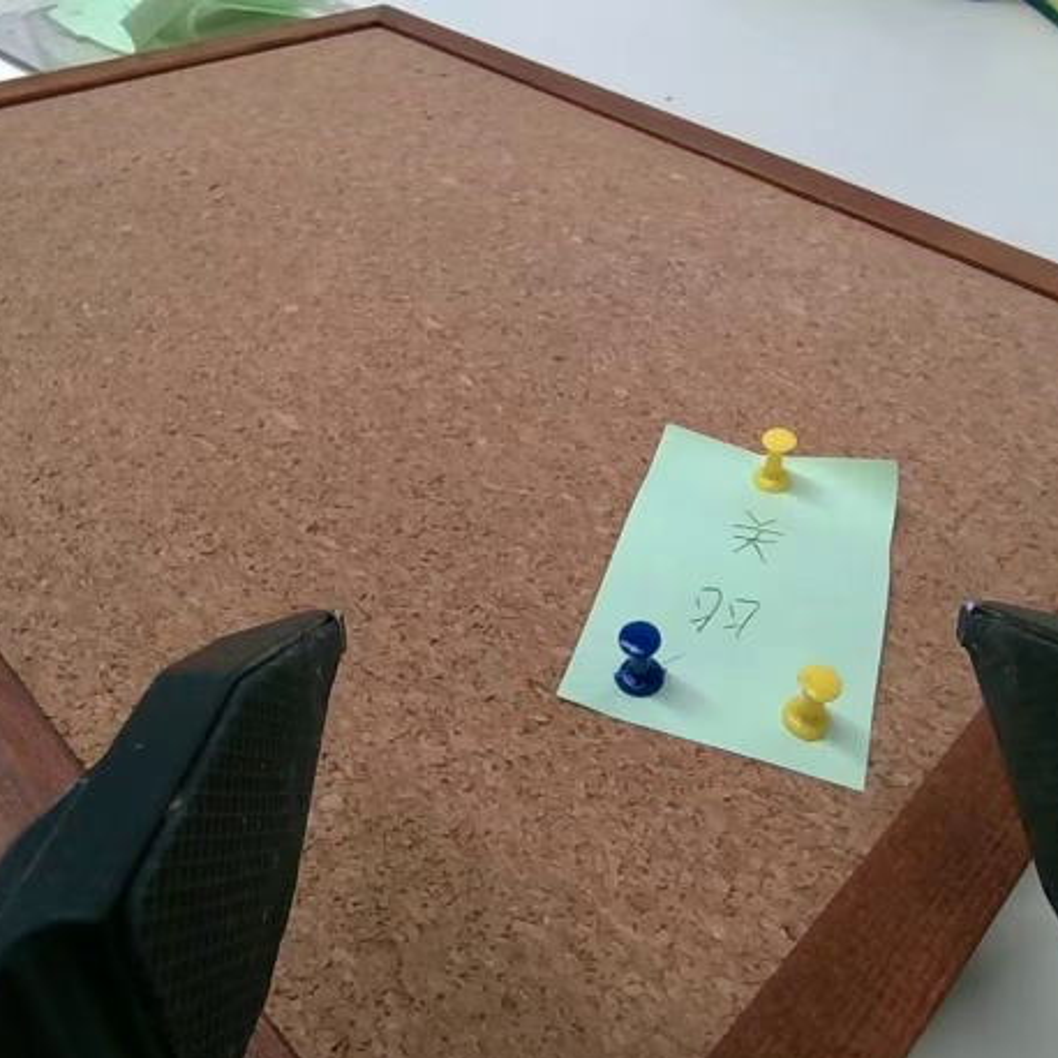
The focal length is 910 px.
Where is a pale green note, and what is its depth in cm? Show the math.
Location: (742, 594)
Edge pixels: (616, 549), (886, 629)
Size in pixels = sqrt((886 - 616)**2 + (629 - 549)**2) = 282 px
Actual size ~ 5.2 cm
Depth = focal length * actual size / size in pixels = 910 * 5.2 / 282 = 16.8 cm
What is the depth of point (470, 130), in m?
0.317
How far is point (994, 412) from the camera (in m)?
0.215
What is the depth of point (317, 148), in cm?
30.0
